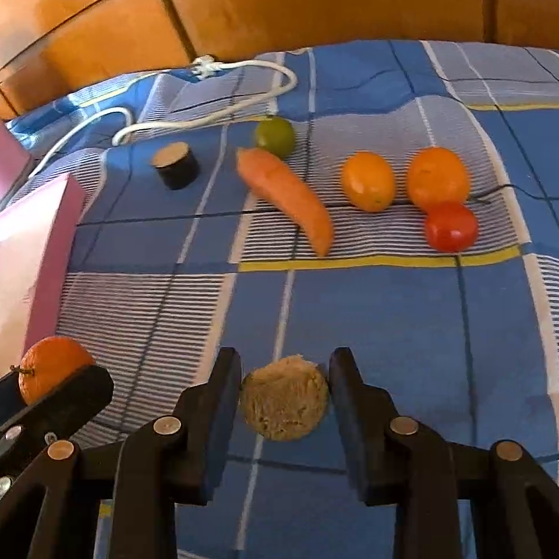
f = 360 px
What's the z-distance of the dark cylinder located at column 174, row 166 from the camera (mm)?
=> 263 millimeters
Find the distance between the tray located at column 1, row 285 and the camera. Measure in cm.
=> 26.8 centimeters
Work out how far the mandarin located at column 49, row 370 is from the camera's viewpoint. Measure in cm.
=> 11.5 centimeters
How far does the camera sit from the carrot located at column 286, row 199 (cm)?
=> 21.6 centimeters
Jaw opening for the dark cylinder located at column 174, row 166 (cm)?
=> 3.2 centimeters
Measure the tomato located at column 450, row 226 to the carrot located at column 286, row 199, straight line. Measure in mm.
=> 98 millimeters
